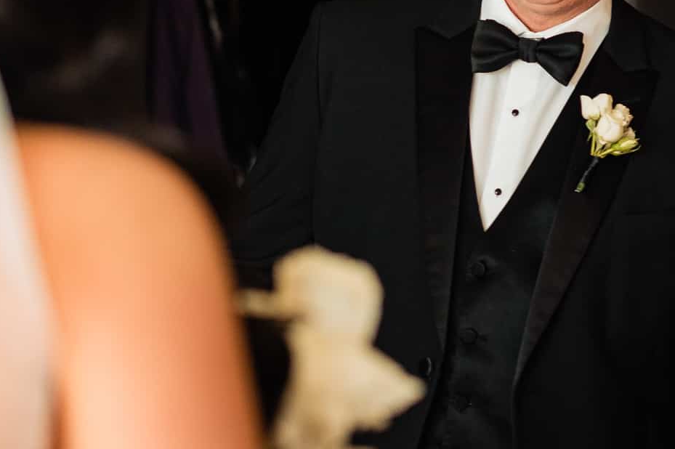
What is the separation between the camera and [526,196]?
2478 mm

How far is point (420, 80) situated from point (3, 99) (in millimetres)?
1618

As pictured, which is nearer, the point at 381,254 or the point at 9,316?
the point at 9,316

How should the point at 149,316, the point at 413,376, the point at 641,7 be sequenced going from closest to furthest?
the point at 149,316 < the point at 413,376 < the point at 641,7

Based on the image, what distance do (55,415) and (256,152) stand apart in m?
2.84

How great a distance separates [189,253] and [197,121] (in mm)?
2319

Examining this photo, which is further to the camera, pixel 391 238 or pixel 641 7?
pixel 641 7

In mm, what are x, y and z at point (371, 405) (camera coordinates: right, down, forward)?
(20, 109, 1013)

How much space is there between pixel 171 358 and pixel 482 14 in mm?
1826

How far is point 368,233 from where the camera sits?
2543mm

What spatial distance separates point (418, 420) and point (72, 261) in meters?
1.51

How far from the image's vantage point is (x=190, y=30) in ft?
10.8

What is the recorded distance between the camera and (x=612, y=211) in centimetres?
248

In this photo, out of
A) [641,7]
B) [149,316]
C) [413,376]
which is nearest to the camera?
[149,316]

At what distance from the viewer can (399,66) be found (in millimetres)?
2625

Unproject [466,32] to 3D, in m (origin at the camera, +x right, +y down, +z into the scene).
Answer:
(0.21, -0.31, 2.66)

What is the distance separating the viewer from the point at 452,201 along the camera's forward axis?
246cm

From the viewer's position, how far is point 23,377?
0.97 meters

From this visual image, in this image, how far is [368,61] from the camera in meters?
2.64

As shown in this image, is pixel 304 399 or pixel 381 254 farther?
pixel 381 254

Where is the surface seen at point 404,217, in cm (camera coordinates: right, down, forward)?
(10, -1, 249)

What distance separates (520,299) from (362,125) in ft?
1.25

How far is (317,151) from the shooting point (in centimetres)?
264
